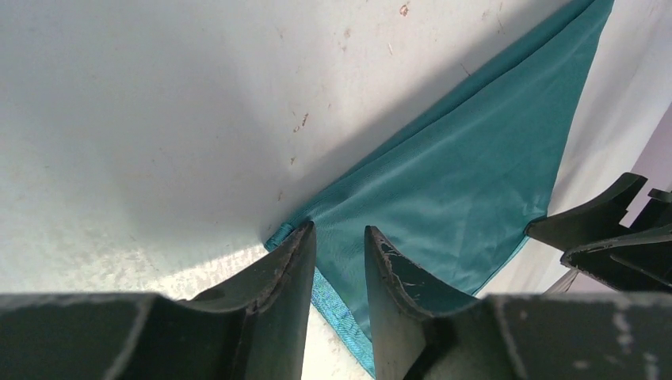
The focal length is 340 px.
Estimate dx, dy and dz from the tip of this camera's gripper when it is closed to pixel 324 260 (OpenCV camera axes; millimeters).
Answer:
(-5, 17, 19)

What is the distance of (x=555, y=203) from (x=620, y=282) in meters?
0.121

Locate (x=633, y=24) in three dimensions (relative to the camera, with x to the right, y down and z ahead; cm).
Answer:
(23.8, -13.4, 27.1)

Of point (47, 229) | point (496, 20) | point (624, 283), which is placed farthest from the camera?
point (624, 283)

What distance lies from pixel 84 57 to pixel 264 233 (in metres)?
0.083

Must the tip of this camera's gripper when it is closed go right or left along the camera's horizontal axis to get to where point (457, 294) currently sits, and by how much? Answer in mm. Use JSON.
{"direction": "right", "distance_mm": 28}

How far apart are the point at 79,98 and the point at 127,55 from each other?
0.016m

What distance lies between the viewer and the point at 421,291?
0.248 ft

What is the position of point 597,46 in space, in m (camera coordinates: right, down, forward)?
(0.185, -0.104, 0.241)

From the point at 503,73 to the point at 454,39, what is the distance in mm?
55

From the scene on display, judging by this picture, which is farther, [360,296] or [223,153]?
[360,296]

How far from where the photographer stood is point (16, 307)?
3.3 cm

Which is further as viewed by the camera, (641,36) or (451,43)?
(641,36)

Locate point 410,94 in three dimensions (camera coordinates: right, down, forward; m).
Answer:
(0.033, -0.044, 0.153)

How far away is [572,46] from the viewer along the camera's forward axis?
8.51 inches

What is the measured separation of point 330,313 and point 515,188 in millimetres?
184

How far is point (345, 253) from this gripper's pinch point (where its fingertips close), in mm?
31

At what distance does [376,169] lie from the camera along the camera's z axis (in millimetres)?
160

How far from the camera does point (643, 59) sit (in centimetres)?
32.7

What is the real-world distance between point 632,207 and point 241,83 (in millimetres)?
423

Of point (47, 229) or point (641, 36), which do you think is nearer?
point (47, 229)

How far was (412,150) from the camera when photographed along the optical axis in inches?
6.62

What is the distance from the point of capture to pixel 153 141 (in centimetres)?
9.7

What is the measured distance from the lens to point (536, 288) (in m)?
0.544

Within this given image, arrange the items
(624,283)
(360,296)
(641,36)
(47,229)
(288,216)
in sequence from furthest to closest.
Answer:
(641,36), (624,283), (360,296), (288,216), (47,229)

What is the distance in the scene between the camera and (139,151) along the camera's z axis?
0.316 ft

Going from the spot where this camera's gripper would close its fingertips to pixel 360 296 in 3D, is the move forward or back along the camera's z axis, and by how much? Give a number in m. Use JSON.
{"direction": "forward", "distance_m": 0.054}
